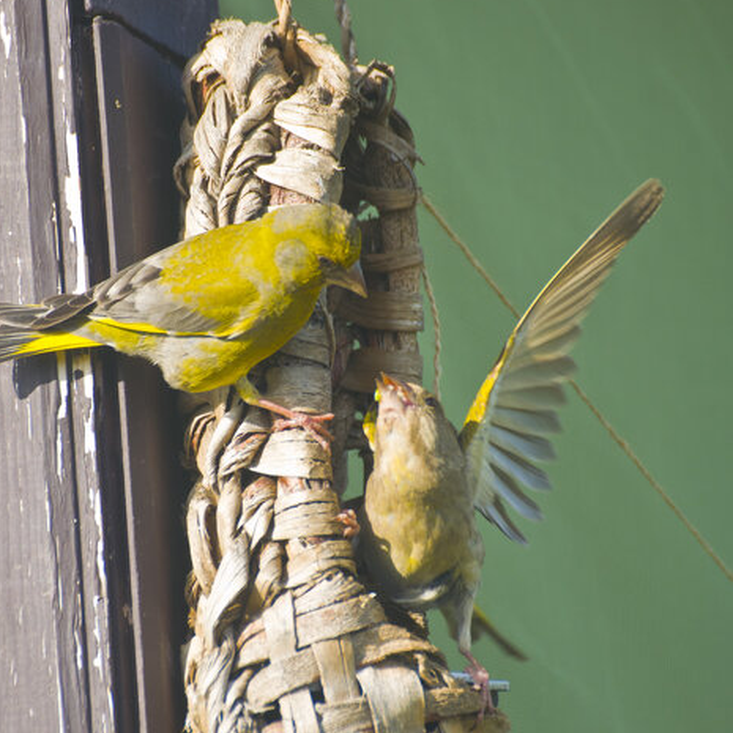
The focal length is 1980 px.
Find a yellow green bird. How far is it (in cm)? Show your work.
Position in the image: (486, 445)
Edge pixels: (391, 596), (651, 180)
Apparent span = sqrt((651 - 391)^2 + (596 - 180)^2) = 491 px
True span ≈ 17.5 cm
Depth = focal length * true span / apparent span = 1980 * 17.5 / 491 = 70.6 cm
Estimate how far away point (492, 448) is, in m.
0.742
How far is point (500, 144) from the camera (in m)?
0.958
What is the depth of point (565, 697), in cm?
90.1
